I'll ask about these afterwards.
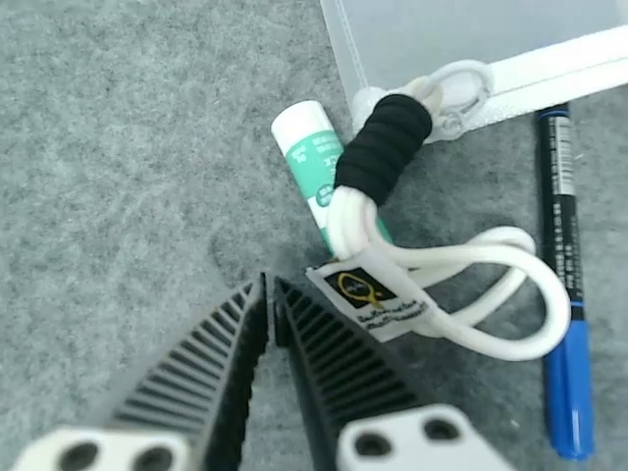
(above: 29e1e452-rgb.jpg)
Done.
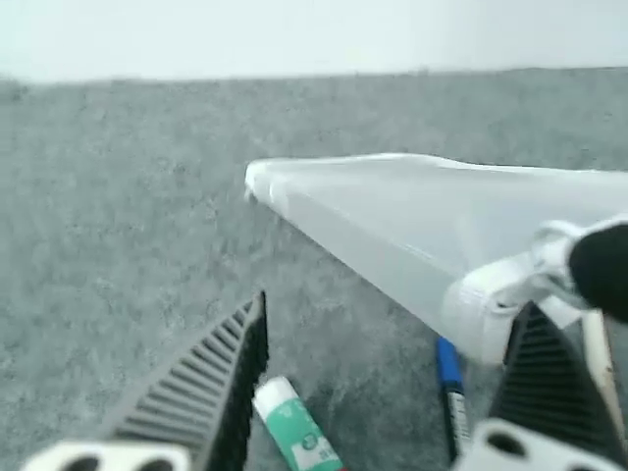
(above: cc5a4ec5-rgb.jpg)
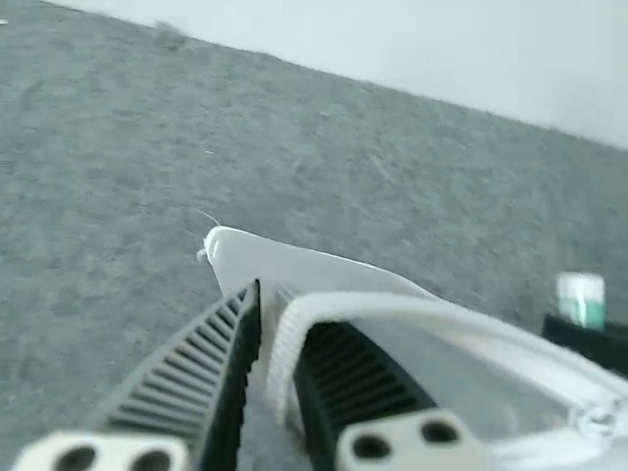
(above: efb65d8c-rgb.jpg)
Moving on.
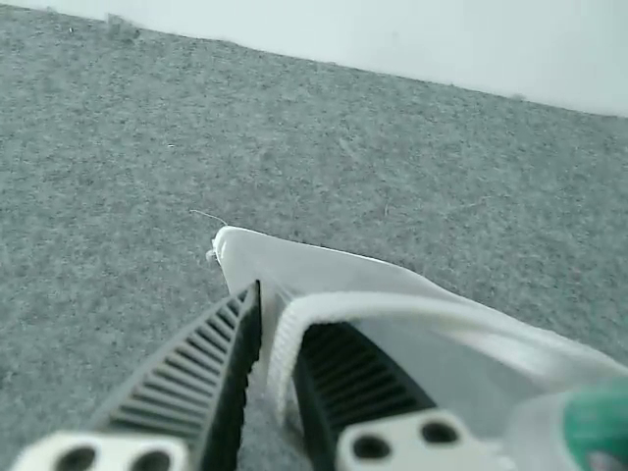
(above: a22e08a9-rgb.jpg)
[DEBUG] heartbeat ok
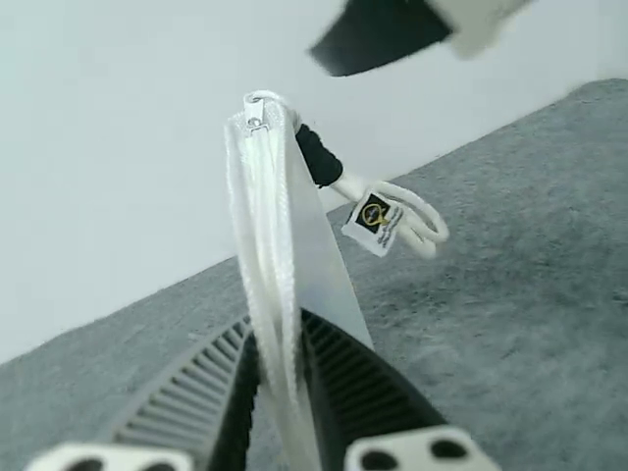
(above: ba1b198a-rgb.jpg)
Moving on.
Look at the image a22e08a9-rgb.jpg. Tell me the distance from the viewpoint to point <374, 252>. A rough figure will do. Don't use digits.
Thirty-one centimetres
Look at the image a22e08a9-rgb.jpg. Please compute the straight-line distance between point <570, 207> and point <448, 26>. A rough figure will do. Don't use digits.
Nineteen centimetres
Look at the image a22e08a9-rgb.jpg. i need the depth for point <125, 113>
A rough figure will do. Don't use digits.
Thirty-five centimetres
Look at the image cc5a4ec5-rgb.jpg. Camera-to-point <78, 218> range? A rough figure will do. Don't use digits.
Thirty-three centimetres
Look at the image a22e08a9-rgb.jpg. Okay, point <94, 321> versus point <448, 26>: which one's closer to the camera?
Point <94, 321>
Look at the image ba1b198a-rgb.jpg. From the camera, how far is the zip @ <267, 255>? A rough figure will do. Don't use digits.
Thirteen centimetres
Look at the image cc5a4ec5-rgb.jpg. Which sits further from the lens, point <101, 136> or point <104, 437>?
Point <101, 136>
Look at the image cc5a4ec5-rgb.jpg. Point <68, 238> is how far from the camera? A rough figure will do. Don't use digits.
Thirty-two centimetres
